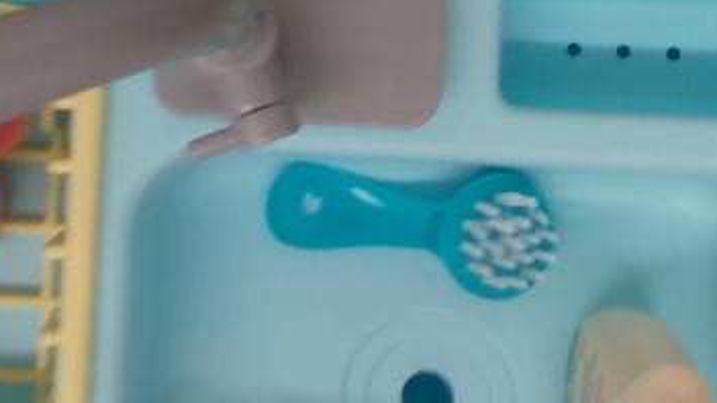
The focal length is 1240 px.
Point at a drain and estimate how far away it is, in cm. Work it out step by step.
Pixel: (429, 385)
Opposite edges: (344, 399), (513, 399)
Apparent size = 513 - 344 = 169 px
True size ≈ 5.7 cm
Depth = focal length · true size / apparent size = 1240 · 5.7 / 169 = 41.8 cm
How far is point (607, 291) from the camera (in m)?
0.425
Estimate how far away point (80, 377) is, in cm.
36.3
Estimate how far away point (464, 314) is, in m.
0.427
